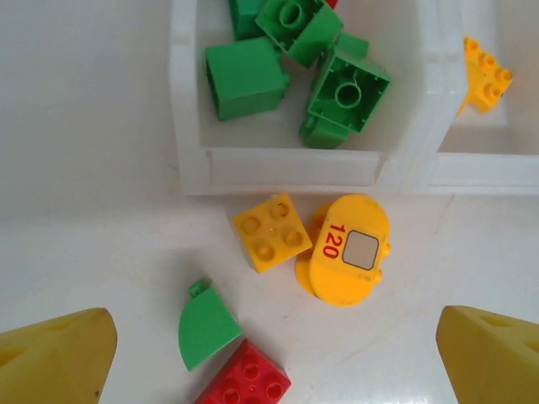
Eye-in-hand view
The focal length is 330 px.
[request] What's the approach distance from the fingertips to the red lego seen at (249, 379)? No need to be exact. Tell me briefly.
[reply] 47 mm more.
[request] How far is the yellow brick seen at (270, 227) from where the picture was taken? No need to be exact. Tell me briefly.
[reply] 169 mm.
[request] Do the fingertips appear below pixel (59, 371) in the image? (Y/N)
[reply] N.
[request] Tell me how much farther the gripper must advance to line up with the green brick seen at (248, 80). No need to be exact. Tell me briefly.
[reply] Approx. 123 mm.
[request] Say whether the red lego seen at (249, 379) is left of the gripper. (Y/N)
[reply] Y
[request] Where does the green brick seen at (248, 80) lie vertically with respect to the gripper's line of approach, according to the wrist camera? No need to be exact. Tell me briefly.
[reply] Around 53 mm up, I think.
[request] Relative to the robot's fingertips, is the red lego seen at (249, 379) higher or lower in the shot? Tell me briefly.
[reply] In the shot, the red lego seen at (249, 379) appears lower than the robot's fingertips.
